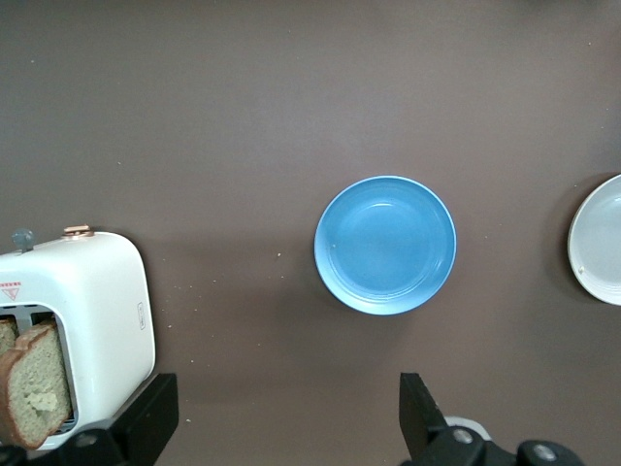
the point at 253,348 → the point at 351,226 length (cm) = 24
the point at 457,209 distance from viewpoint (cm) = 54
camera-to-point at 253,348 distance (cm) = 57
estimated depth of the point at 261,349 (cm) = 57
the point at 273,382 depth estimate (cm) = 58
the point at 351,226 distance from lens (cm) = 53
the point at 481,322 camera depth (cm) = 57
